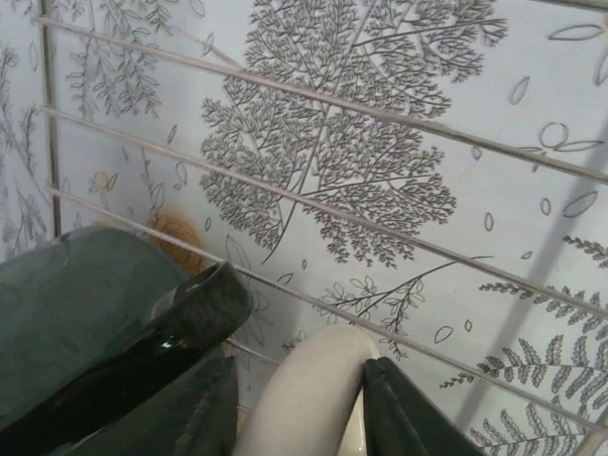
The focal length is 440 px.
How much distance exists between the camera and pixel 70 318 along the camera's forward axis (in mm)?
112

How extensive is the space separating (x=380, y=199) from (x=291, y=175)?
32 mm

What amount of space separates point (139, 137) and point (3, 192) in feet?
0.326

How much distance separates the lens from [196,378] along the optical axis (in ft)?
0.259

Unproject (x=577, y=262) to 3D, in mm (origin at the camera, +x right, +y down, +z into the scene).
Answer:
(79, 10, 127)

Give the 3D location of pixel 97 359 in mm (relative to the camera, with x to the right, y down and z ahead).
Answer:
(-47, 30, 98)

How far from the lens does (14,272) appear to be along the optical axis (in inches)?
4.98

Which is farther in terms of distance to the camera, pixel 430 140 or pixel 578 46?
pixel 430 140

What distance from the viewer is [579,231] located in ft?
0.407

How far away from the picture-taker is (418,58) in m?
0.123

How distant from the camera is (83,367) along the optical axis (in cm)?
9.6

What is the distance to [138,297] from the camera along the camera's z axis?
4.99 inches

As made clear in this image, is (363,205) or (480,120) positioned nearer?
(480,120)

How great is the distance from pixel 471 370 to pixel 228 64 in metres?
0.133

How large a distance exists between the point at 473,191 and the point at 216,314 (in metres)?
0.082

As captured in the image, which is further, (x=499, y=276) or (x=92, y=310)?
(x=499, y=276)

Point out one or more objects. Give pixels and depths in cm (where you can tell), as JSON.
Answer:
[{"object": "cream-yellow mug", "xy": [306, 415]}, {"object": "dark green-black mug", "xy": [13, 335], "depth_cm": 10.4}]

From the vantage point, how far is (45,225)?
21.1 centimetres
